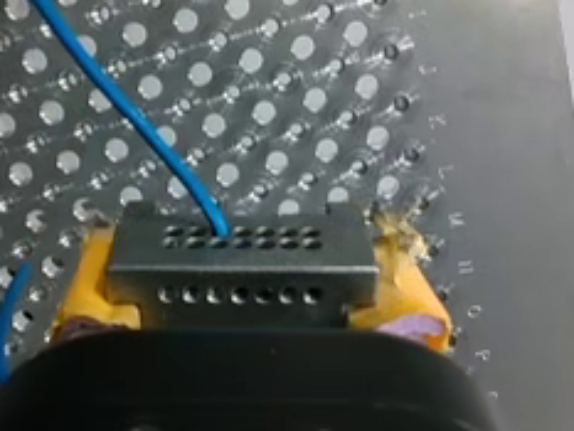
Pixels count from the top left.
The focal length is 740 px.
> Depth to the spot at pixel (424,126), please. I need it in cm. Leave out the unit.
28.5
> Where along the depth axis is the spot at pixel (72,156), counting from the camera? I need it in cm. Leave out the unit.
28.8
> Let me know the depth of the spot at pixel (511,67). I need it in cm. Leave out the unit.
27.9
